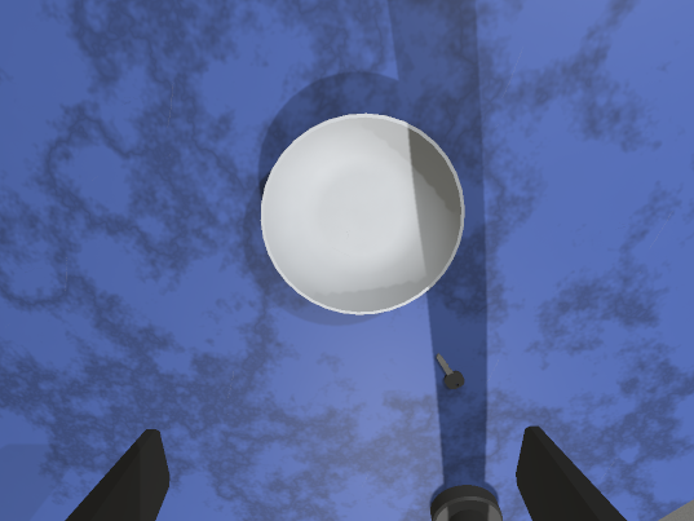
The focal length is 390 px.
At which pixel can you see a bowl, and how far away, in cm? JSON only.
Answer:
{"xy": [362, 213], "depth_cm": 38.4}

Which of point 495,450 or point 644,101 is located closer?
point 644,101

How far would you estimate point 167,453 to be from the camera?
0.488m

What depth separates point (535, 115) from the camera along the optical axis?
0.359m

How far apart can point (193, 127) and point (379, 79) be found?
175mm

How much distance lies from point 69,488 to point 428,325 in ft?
1.749

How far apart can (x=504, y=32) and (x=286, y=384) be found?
41.1 cm

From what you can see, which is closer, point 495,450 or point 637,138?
point 637,138

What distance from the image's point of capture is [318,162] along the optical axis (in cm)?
36.1

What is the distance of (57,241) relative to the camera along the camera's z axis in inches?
15.67

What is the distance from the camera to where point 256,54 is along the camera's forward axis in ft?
1.129

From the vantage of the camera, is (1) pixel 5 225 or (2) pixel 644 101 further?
(1) pixel 5 225

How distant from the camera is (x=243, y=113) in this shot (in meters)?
0.359

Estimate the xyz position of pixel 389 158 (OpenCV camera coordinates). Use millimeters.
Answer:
(39, -94, 363)

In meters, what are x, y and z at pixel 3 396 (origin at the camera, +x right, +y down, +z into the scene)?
(-0.424, 0.167, 0.461)

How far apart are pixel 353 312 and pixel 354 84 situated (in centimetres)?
20.9

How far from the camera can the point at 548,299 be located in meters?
0.416

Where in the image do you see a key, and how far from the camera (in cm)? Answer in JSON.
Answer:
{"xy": [451, 375], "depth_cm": 44.3}

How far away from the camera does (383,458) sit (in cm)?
48.7
